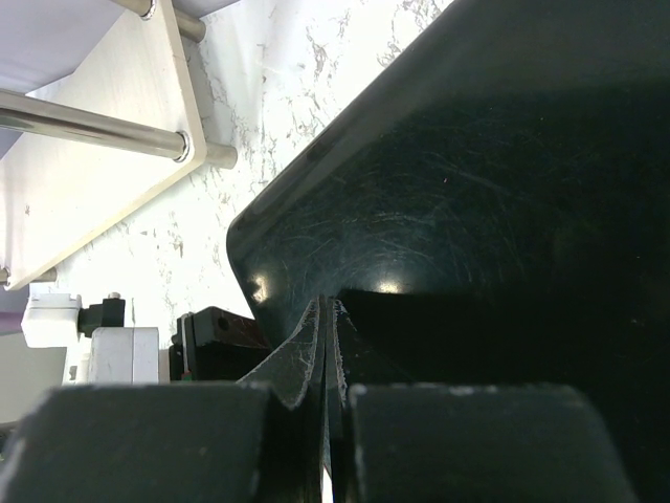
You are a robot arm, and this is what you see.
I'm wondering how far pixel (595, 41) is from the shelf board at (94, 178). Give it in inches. 20.5 in
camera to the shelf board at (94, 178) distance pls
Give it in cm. 48.4 cm
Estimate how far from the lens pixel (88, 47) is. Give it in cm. 51.8 cm
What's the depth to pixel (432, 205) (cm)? 12.4 cm
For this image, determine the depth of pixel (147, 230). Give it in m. 0.537 m
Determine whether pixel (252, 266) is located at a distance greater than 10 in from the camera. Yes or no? no
